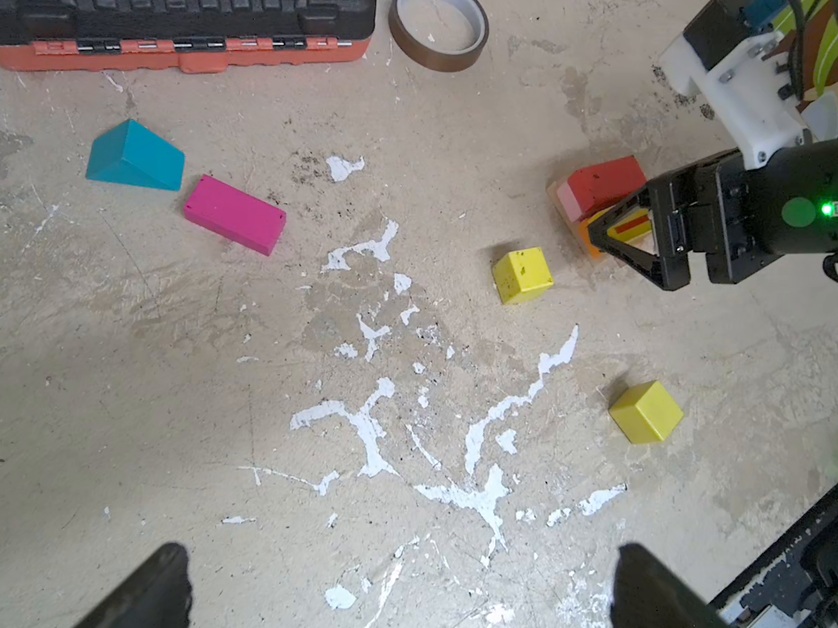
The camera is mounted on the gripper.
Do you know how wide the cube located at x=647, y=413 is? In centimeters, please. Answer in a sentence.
The cube located at x=647, y=413 measures 4.2 cm across.

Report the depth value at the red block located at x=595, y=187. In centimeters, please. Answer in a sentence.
From the viewpoint of this photo, the red block located at x=595, y=187 is 36.9 cm away.

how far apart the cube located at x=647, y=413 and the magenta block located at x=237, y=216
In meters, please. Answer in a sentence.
The cube located at x=647, y=413 and the magenta block located at x=237, y=216 sit about 0.312 m from each other.

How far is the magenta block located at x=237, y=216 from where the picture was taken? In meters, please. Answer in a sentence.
Seen from the camera, the magenta block located at x=237, y=216 lies at a depth of 0.319 m.

